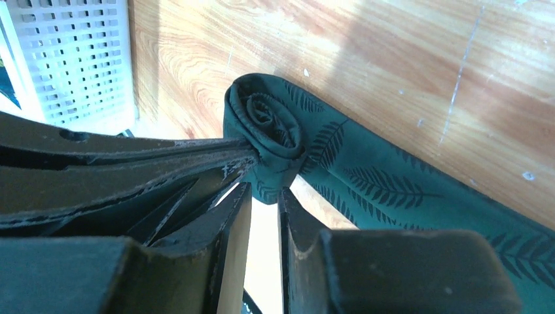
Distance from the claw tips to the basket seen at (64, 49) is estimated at 9.6 inches.
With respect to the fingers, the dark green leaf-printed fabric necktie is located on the right.
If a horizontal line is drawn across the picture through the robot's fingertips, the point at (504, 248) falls below it.
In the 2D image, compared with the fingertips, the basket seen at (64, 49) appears higher.
